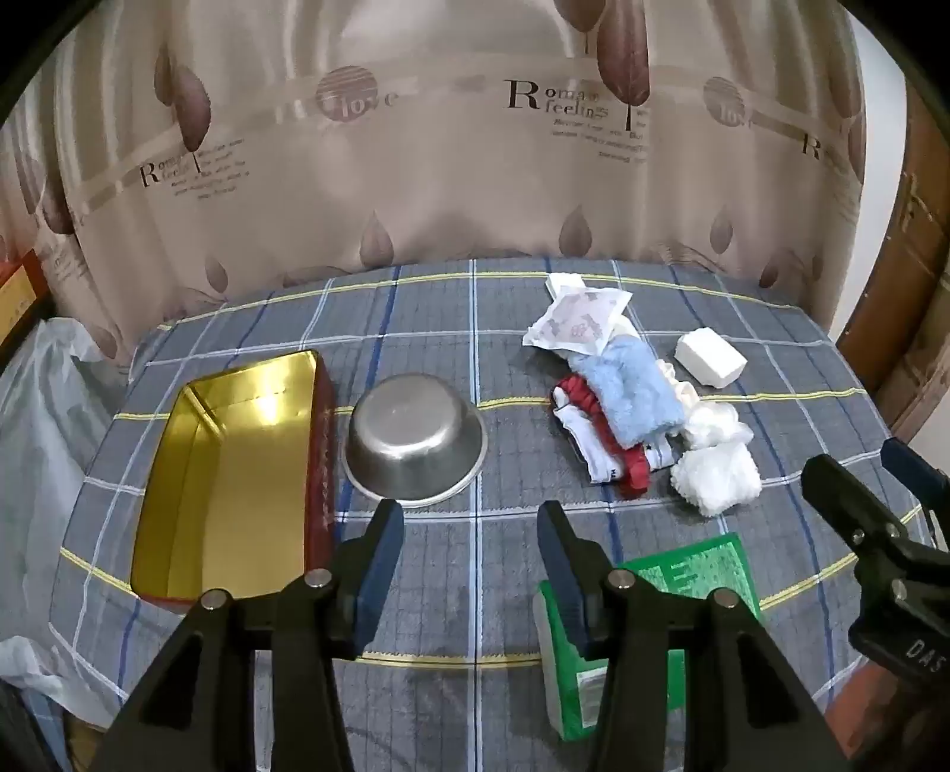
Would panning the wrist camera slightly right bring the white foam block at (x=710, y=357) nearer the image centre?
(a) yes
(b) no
(a) yes
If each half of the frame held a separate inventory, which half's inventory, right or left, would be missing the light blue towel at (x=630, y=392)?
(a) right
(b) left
(b) left
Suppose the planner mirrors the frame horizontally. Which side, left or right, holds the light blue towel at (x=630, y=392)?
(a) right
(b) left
(b) left
